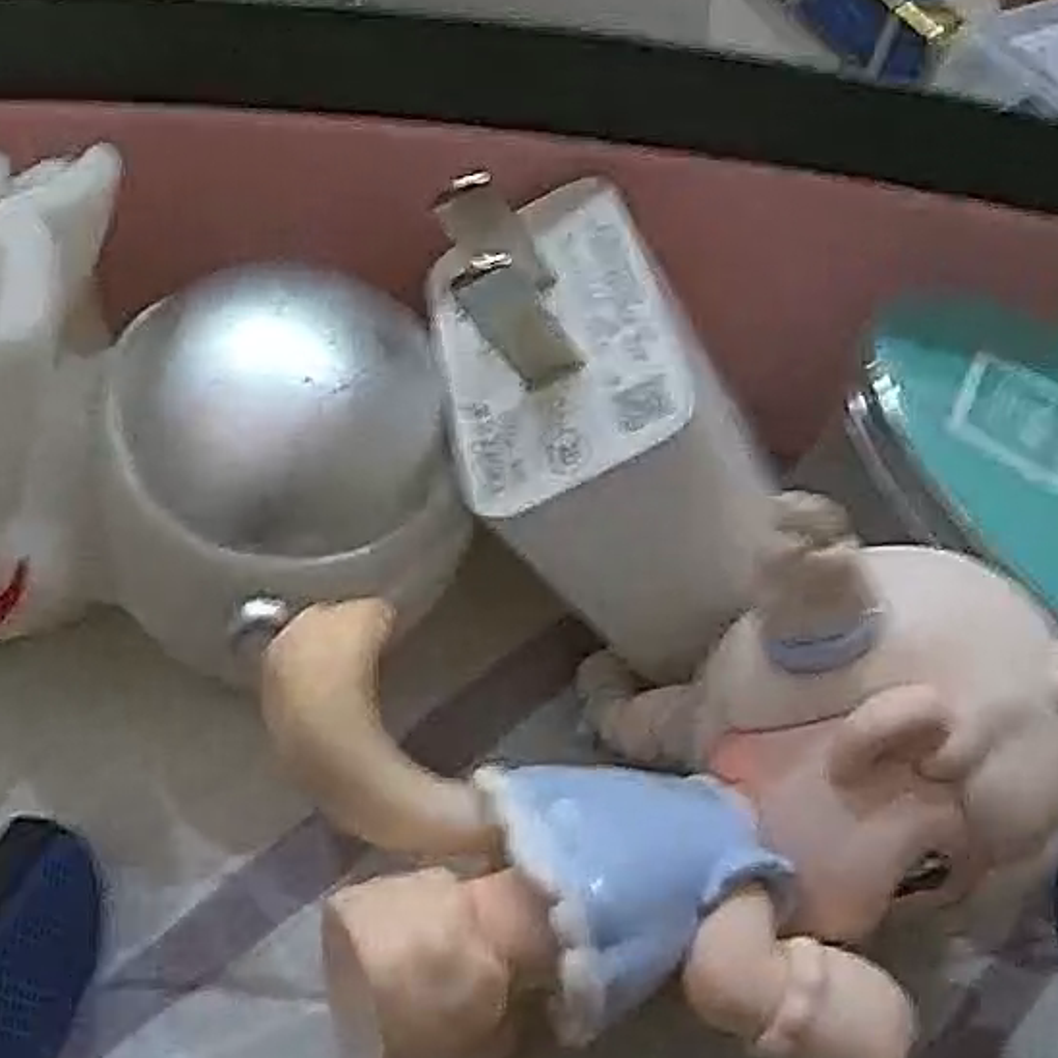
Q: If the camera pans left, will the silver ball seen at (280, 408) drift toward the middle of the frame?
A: yes
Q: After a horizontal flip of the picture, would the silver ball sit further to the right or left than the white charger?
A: right
